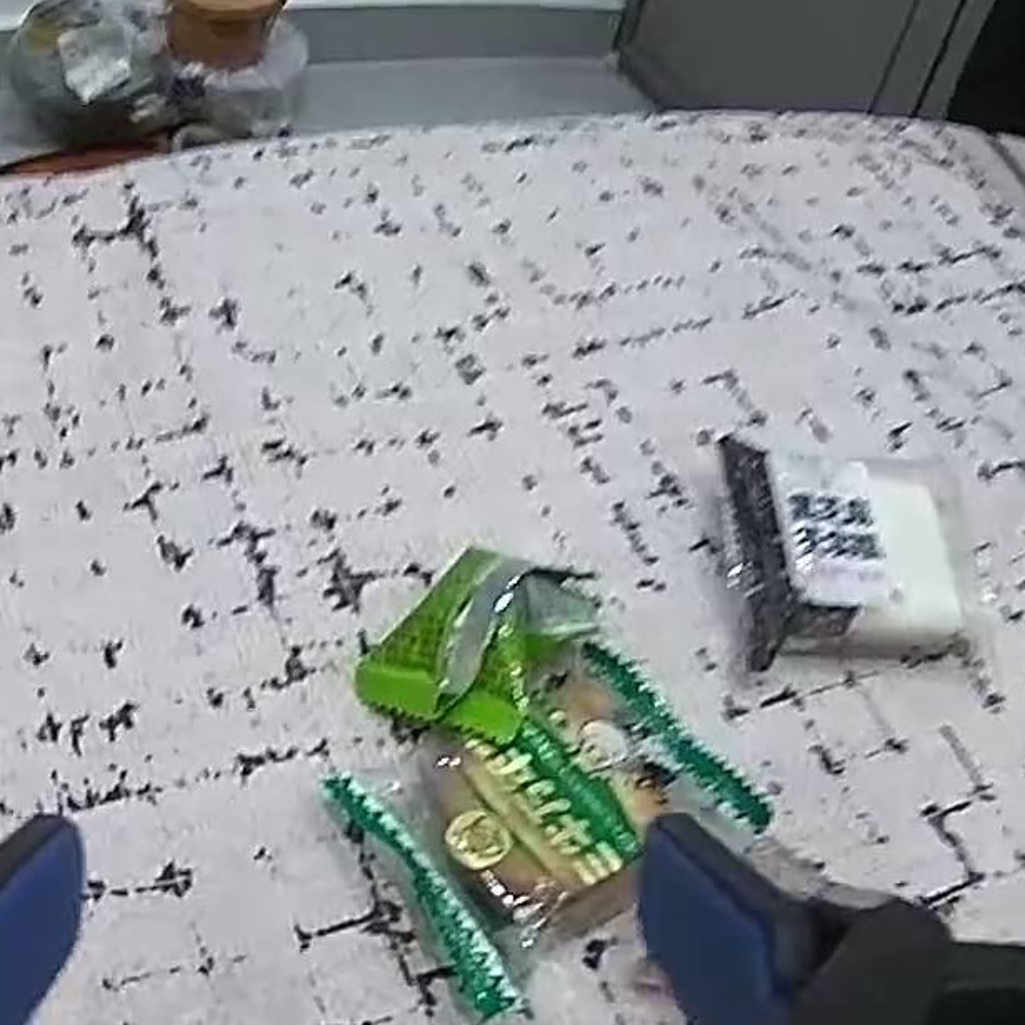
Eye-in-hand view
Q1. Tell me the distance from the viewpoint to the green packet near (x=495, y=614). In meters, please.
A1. 0.28m.

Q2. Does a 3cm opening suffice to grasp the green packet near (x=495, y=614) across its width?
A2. No.

